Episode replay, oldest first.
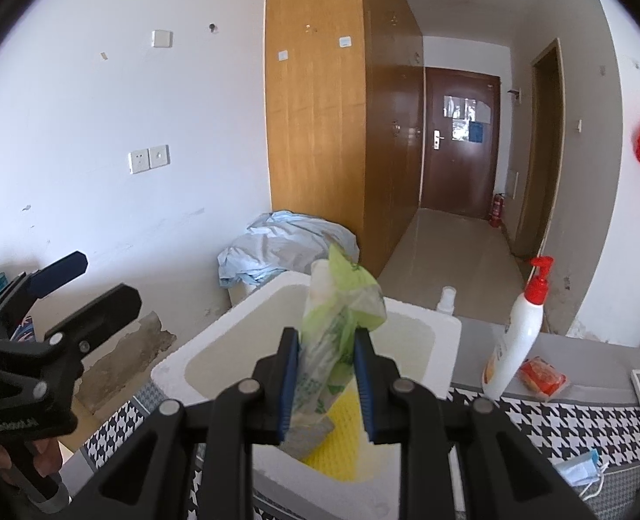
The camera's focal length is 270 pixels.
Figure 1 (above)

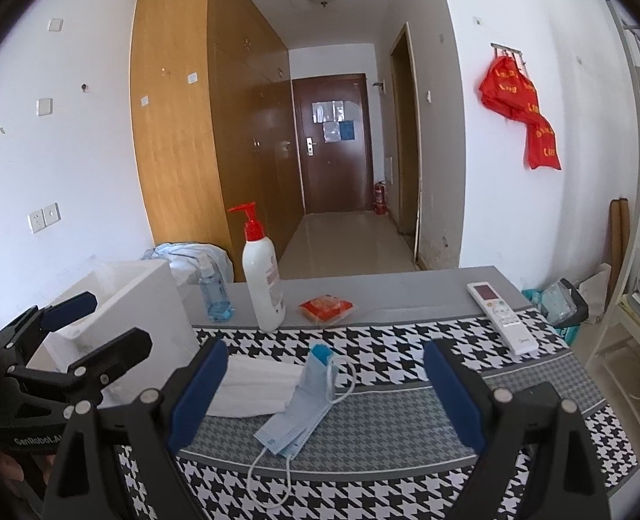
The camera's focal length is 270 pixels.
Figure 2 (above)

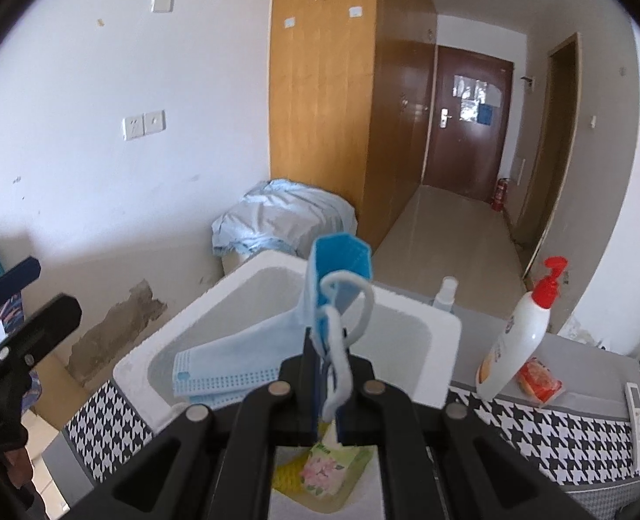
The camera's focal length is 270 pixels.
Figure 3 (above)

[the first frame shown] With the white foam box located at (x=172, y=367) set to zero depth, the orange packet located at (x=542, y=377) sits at 10 centimetres.
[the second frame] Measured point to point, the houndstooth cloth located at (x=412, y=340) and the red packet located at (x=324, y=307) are 15 centimetres apart.
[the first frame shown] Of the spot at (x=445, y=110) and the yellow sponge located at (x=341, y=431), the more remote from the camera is the spot at (x=445, y=110).
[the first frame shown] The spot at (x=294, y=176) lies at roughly 145 centimetres from the camera.
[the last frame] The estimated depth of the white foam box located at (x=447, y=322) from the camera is 17 centimetres.
